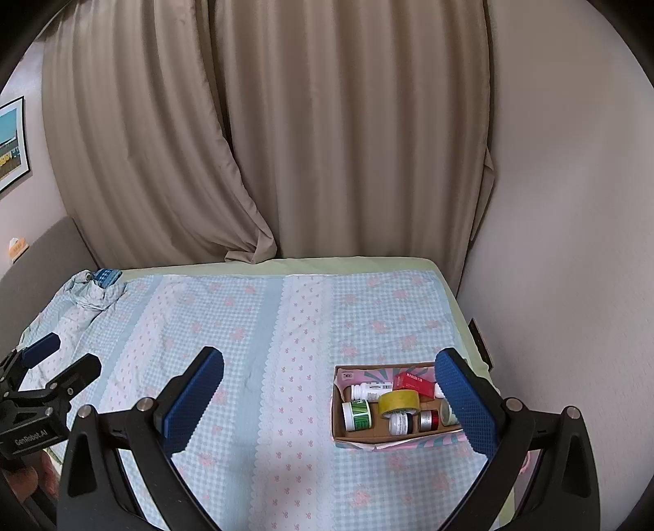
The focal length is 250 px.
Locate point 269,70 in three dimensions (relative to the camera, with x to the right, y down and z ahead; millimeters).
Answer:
(-190, -679, 584)

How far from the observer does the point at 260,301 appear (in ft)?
2.720

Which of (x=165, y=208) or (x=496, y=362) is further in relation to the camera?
(x=165, y=208)

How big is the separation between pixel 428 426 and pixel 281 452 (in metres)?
0.330

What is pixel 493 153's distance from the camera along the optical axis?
0.645 meters

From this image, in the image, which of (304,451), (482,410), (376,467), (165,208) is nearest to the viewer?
(482,410)

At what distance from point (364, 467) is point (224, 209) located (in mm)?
936

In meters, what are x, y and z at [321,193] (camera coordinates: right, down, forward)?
(-0.023, -0.318, 0.896)

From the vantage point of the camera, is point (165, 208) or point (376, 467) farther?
point (165, 208)

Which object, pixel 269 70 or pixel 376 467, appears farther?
pixel 269 70

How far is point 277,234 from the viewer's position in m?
1.003

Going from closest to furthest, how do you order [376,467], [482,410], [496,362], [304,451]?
1. [482,410]
2. [376,467]
3. [304,451]
4. [496,362]

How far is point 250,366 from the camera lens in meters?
0.643

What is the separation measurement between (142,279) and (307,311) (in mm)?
846

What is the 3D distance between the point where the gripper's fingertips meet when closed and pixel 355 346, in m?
0.568

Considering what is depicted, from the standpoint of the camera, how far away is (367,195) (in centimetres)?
90.6

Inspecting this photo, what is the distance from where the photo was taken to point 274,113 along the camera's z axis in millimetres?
686

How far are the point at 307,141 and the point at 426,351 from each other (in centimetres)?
76.7

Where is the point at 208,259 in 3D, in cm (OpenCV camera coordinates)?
(-58.1, -9.4, 112.1)

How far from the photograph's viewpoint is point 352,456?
17.51 inches

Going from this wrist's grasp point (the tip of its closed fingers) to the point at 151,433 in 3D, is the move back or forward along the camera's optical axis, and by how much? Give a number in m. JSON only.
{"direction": "back", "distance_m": 0.078}

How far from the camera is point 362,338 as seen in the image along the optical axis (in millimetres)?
691

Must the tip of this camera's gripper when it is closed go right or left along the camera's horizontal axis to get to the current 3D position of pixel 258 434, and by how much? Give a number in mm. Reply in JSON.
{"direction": "left", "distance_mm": 166}

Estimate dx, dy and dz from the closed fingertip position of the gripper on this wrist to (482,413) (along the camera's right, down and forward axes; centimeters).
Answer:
(5.2, 0.9, -6.5)

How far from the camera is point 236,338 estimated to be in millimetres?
719

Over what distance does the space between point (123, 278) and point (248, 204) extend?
85.1cm

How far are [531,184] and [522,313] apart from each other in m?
0.383
